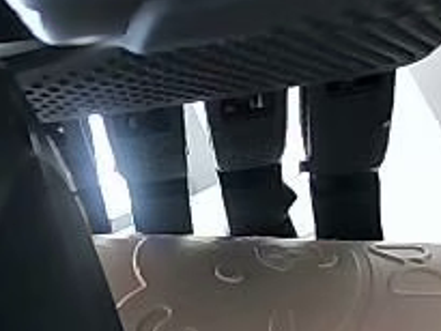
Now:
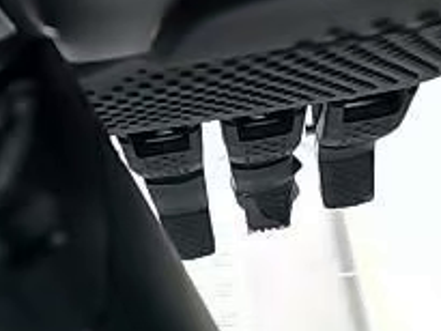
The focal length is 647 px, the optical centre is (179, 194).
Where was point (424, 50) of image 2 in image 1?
on the gripper
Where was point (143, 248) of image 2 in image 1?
on the gripper
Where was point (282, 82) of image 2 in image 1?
on the gripper
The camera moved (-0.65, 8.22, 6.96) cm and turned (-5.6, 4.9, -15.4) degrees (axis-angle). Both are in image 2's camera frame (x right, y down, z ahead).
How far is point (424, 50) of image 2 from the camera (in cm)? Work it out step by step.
Match in image 1: it moves with the camera, so can't triangulate
Depth ≈ 8.8 cm
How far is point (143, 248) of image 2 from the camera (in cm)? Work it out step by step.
Match in image 1: it moves with the camera, so can't triangulate
Depth ≈ 6.4 cm
